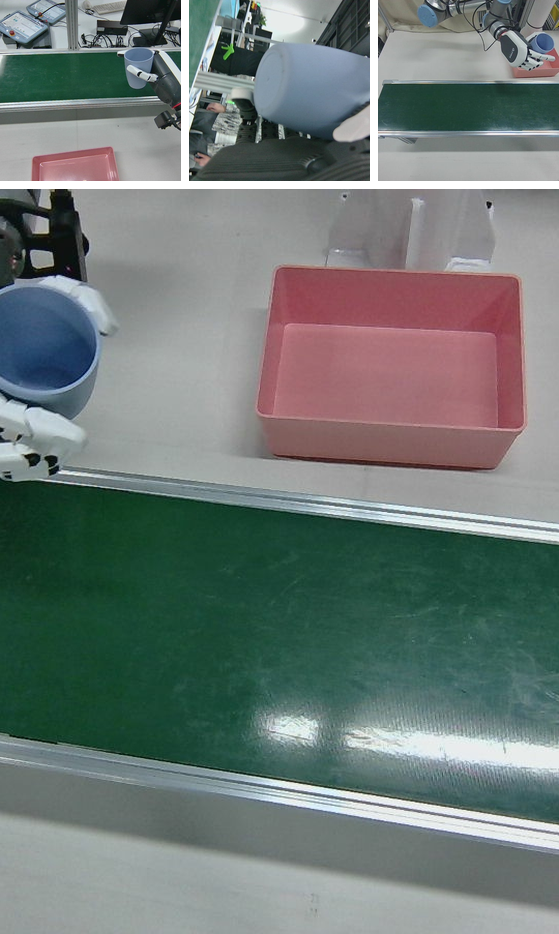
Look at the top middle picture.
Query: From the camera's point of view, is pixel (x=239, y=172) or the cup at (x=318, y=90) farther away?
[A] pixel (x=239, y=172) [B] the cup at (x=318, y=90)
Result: [B] the cup at (x=318, y=90)
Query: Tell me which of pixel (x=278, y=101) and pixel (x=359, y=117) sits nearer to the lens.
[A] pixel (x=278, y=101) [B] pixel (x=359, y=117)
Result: [B] pixel (x=359, y=117)
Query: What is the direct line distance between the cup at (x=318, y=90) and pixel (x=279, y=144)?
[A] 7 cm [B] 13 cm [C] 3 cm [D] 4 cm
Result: [A] 7 cm
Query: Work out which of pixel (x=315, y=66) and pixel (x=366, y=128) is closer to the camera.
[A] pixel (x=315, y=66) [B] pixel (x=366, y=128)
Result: [B] pixel (x=366, y=128)
